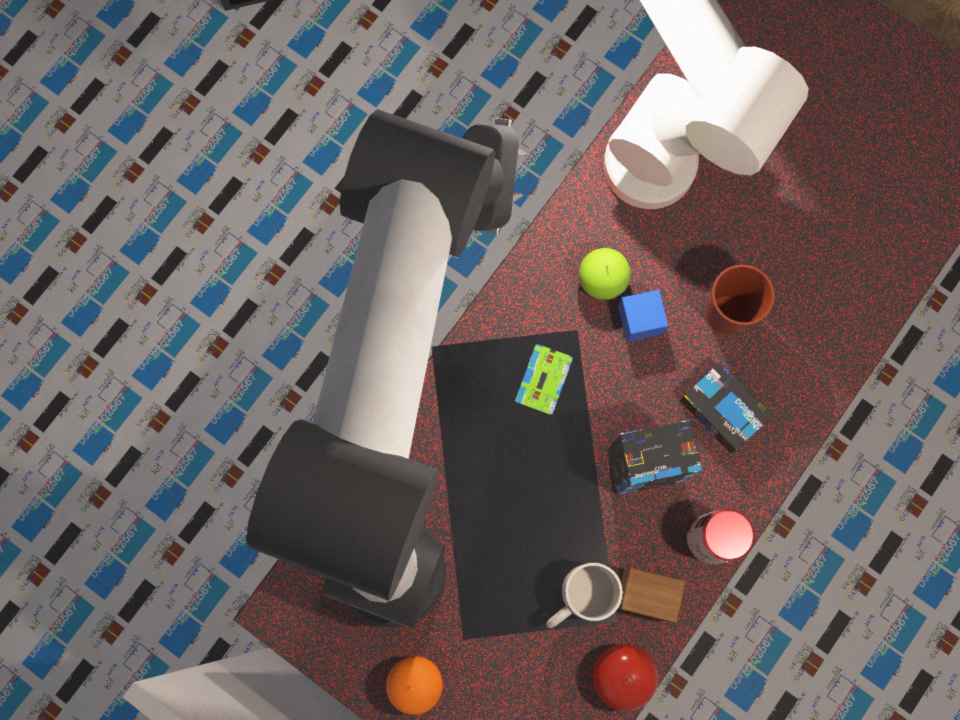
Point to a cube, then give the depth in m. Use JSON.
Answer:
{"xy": [643, 315], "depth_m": 1.591}

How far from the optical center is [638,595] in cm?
150.3

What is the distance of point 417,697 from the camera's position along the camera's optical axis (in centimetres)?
148.6

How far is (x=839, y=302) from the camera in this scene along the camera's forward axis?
64.77 inches

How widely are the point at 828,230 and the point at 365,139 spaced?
2.702ft

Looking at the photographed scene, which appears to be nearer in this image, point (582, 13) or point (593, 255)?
point (593, 255)

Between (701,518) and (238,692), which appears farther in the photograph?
(238,692)

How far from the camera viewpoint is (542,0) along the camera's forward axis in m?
2.399

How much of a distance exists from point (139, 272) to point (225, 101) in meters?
0.385

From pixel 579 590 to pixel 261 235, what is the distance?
1.078 m

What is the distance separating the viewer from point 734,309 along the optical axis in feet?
5.382

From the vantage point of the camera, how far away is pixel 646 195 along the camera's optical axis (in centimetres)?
164.1

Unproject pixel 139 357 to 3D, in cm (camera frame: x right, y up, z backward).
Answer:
(-65.2, 0.5, -226.5)

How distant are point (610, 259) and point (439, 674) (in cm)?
59.0

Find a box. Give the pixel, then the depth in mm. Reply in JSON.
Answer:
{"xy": [726, 408], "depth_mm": 1577}

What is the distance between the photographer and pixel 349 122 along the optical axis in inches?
92.63

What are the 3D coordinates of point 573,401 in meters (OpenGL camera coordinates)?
(0.128, -0.057, -1.622)

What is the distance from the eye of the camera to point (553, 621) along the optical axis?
1.503m

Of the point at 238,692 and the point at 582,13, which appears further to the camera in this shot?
the point at 582,13
